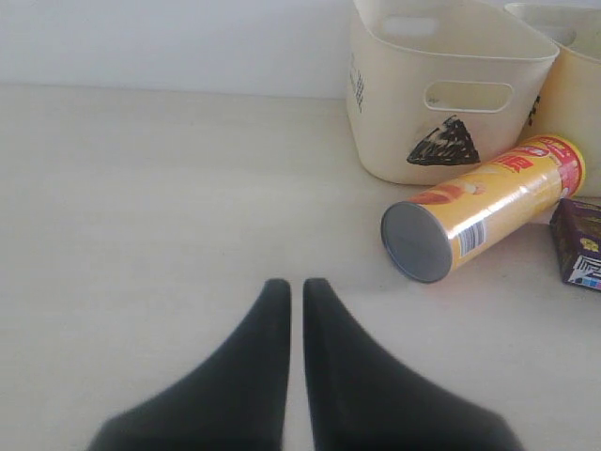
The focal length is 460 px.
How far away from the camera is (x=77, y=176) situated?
0.460m

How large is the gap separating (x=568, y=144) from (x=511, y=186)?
11.6 cm

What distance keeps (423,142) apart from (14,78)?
0.545 m

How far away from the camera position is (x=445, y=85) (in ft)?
1.613

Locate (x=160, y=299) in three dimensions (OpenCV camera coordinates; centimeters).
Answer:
(-10.2, 6.9, 34.1)

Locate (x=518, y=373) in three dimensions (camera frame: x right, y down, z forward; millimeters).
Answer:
(148, 113, 313)

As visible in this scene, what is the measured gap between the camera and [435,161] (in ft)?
1.499

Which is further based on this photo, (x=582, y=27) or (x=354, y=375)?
(x=582, y=27)

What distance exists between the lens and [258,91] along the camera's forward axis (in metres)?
0.654

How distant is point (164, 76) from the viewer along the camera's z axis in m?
0.635

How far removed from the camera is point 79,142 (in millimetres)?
513

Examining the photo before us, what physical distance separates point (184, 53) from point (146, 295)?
384mm

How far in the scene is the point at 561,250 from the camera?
1.333ft

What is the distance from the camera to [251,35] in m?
0.605

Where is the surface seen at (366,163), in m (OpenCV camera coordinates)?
(0.073, -0.044, 0.494)

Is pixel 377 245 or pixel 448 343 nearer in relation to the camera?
pixel 448 343

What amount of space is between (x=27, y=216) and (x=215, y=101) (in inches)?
11.68

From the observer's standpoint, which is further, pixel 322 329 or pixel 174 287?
pixel 174 287

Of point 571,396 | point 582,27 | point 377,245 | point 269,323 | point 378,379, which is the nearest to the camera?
point 378,379

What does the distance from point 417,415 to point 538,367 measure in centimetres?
31.3

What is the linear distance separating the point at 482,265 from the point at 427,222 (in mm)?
92

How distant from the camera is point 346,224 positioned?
43.0 cm

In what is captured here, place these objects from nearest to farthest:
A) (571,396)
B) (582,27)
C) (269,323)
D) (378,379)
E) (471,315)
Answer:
1. (378,379)
2. (269,323)
3. (571,396)
4. (471,315)
5. (582,27)
